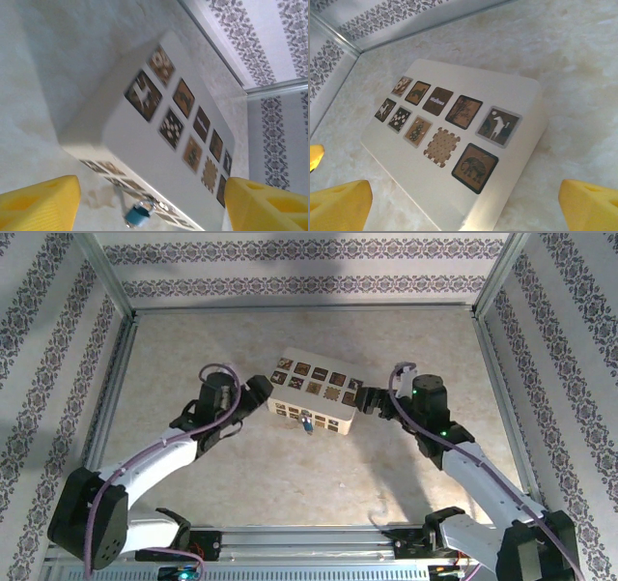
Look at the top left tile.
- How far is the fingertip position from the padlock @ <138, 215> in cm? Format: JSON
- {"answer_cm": 15.8}
